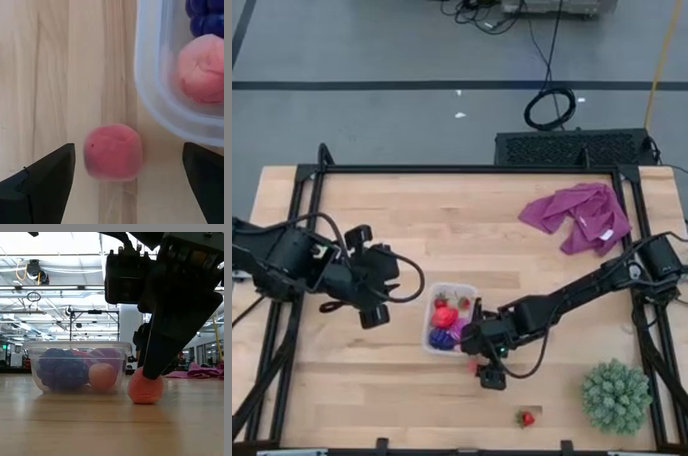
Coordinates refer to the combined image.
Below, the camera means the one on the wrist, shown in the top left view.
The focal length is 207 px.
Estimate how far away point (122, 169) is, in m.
0.10
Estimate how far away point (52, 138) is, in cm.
14.0
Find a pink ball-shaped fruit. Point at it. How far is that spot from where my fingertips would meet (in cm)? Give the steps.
Where the fingertips would meet: pixel (128, 151), depth ≈ 10.9 cm
Pink ball-shaped fruit: pixel (113, 152), depth ≈ 10.2 cm
Forward = object depth - fingertip depth = 10.2 - 10.9 = -0.7 cm
Right of the fingertips ≈ -0.8 cm
Down from the fingertips ≈ -0.1 cm
Total distance = √(forward² + right² + down²) = √((-0.7)² + (-0.8)² + (-0.1)²) = 1.1 cm
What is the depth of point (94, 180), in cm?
12.8
